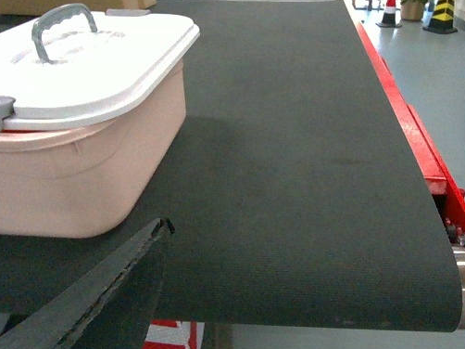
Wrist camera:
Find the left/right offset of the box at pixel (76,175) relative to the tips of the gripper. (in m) Roughly 0.20 m to the left.
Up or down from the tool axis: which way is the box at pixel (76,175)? Shift down.
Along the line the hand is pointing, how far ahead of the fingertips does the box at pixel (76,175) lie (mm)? The box at pixel (76,175): 189 mm.
